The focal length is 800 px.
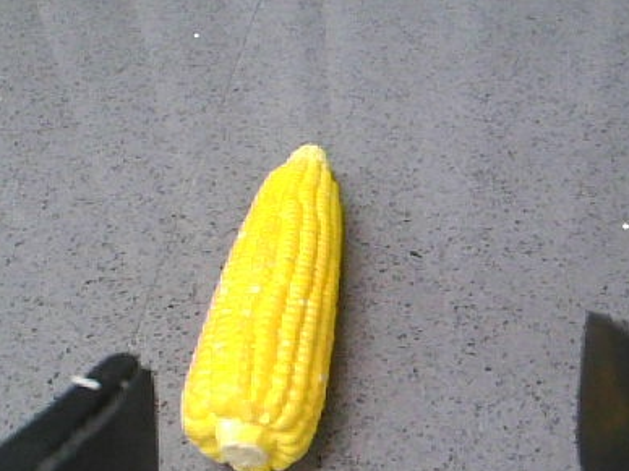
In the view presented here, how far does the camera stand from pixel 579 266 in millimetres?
374

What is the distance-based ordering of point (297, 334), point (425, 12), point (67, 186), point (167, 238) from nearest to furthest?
point (297, 334), point (167, 238), point (67, 186), point (425, 12)

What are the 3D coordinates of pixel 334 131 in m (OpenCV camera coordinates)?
(0.012, -0.061, 0.468)

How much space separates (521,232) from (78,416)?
0.33 metres

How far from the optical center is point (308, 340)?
0.30 metres

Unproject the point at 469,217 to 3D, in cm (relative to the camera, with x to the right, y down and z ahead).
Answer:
(7.9, -0.9, 40.5)

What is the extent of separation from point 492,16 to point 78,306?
0.36 metres

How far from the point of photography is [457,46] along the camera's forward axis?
0.54 m

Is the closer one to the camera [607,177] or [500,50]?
[607,177]

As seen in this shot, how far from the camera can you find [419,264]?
0.38 meters

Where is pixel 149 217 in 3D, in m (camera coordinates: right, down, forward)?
(-0.085, -0.010, 0.420)

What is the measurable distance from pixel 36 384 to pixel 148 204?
0.12 meters

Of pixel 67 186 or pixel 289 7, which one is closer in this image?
pixel 67 186

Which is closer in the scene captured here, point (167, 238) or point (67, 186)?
point (167, 238)

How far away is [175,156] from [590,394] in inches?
14.66

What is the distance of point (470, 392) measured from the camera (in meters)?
0.33

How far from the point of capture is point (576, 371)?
329mm

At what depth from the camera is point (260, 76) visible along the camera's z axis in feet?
1.71

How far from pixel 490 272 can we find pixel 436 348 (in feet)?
0.18

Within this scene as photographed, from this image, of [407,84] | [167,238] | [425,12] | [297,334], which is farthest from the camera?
[425,12]

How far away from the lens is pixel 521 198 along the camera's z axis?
1.355 ft

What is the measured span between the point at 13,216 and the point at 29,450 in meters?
0.36

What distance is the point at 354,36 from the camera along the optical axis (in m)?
0.56
